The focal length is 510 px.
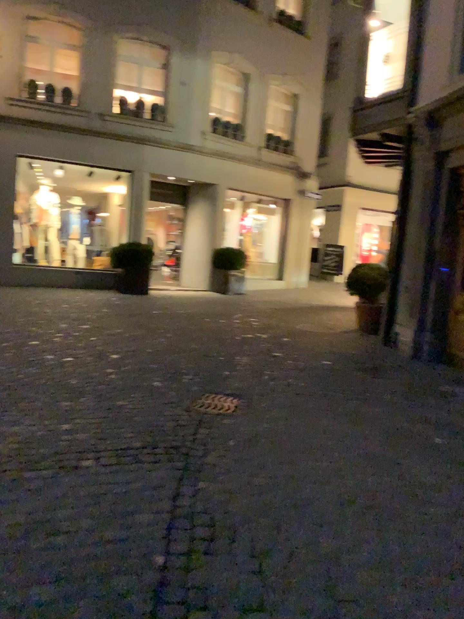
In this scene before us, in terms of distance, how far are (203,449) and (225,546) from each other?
1.09 meters

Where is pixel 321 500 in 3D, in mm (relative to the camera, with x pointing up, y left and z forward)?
(-1060, -484, 2750)

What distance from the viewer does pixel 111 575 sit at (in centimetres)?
203

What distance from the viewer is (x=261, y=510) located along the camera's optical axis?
8.57 ft

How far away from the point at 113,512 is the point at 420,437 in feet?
7.68

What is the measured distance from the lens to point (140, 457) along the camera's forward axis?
3143 mm

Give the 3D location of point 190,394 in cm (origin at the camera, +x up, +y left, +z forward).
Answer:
(-81, 36, 456)

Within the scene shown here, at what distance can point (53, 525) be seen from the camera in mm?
2311

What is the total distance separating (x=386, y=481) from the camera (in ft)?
9.92

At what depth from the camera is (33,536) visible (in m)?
2.21

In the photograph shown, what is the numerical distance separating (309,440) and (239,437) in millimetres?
495

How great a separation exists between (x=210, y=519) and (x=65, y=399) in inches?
77.0

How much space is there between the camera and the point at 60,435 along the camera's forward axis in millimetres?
3332

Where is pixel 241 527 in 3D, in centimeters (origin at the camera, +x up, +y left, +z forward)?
(-107, -5, 244)

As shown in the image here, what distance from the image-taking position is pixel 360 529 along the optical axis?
8.13 feet

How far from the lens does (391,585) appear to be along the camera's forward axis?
207cm
